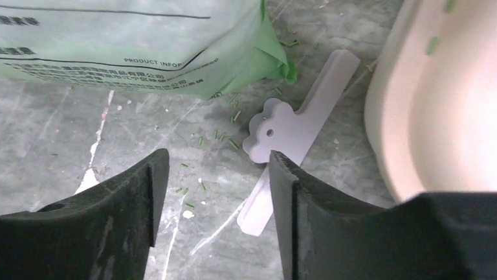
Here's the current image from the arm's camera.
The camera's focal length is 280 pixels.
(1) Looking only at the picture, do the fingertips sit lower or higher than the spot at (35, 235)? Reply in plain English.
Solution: The fingertips are higher in the picture.
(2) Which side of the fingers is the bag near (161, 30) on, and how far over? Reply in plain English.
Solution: About 1.5 cm to the left.
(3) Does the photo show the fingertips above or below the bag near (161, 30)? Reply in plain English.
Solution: In the photo, the fingertips are below the bag near (161, 30).
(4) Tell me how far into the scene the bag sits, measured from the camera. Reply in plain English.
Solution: Estimated at 8.4 cm.
